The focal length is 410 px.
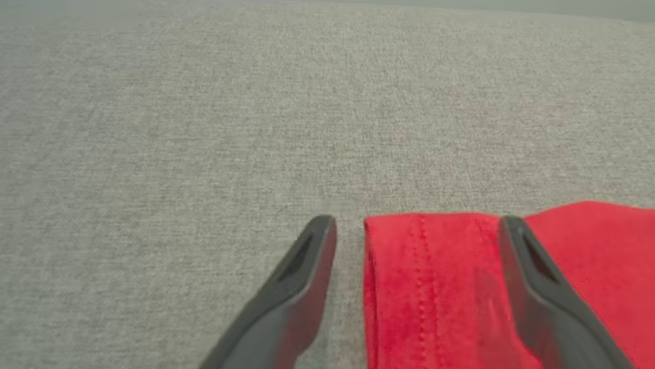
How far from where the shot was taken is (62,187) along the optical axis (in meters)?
0.144

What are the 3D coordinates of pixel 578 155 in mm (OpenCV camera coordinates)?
(96, -12, 143)

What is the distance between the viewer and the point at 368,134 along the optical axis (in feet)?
0.508

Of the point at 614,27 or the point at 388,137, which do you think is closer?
the point at 388,137

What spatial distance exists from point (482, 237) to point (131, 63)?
0.537 ft

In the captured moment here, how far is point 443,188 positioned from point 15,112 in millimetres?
162

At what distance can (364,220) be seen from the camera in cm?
12.4

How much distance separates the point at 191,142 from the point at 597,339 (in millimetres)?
139

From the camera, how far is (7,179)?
0.149 m

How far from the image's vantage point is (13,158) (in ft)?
0.509

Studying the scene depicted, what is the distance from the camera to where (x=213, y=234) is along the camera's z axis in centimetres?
12.8

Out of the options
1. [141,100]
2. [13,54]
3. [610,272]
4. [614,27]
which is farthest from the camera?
[614,27]

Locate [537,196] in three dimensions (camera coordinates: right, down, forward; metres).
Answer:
(0.072, 0.004, 0.131)

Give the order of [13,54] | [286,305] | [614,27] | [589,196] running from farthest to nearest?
[614,27] > [13,54] > [589,196] > [286,305]

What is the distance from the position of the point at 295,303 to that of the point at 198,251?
0.056m

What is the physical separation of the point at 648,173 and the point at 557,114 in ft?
0.143

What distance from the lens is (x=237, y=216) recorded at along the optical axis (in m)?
0.132

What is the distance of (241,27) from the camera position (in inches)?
8.40

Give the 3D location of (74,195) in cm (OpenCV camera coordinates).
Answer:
(-7.9, 0.4, 14.2)

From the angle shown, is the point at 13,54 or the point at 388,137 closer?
the point at 388,137

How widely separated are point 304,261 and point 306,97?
3.88 inches

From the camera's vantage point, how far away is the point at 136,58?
194 millimetres

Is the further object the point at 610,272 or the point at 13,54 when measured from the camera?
the point at 13,54
